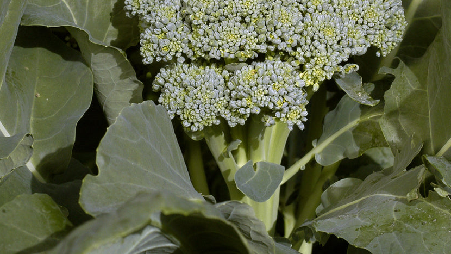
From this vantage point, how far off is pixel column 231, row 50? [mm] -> 355
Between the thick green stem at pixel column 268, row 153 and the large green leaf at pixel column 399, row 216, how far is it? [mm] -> 80
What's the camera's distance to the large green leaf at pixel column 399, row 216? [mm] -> 346
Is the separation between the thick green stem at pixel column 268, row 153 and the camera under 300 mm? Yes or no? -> No.
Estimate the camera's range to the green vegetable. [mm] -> 353
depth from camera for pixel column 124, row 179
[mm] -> 307
